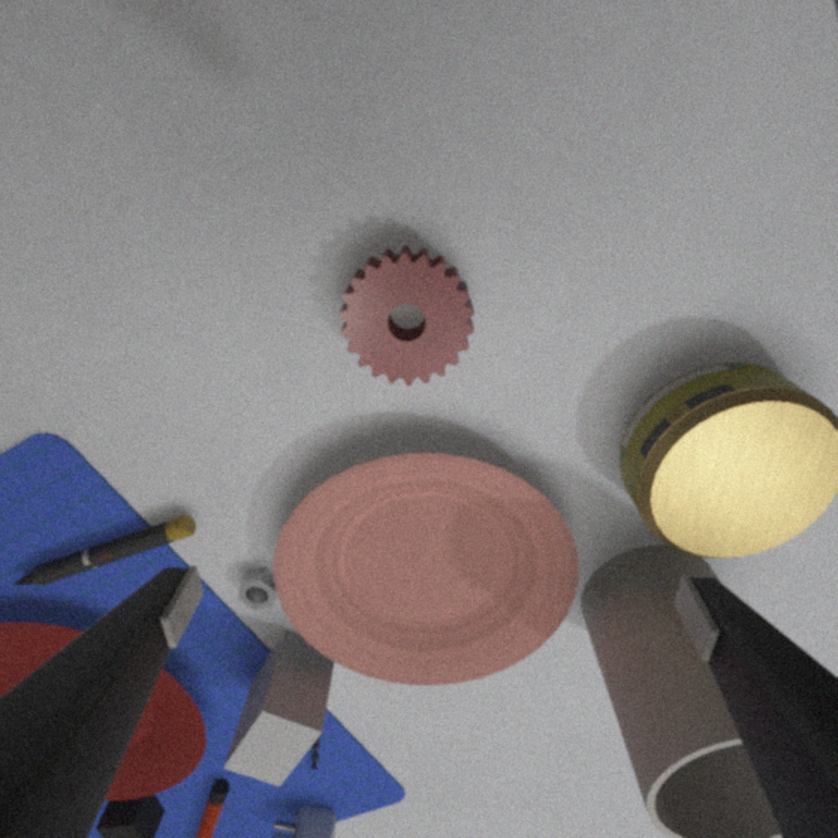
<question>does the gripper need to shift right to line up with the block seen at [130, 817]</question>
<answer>No</answer>
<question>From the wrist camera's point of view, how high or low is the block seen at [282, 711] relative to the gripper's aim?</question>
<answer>17.5 cm down</answer>
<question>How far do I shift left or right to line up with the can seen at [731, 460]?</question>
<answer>11.9 cm to the right</answer>
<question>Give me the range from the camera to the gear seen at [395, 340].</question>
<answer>Roughly 21.9 cm</answer>
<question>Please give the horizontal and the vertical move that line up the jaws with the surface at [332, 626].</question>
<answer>5.4 cm to the left, then 15.4 cm down</answer>
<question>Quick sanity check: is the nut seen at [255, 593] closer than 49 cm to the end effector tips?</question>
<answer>Yes</answer>
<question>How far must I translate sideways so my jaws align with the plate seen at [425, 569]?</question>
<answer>0.4 cm to the left</answer>
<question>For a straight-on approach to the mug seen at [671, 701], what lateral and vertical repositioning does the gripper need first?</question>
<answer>9.5 cm to the right, then 11.7 cm down</answer>
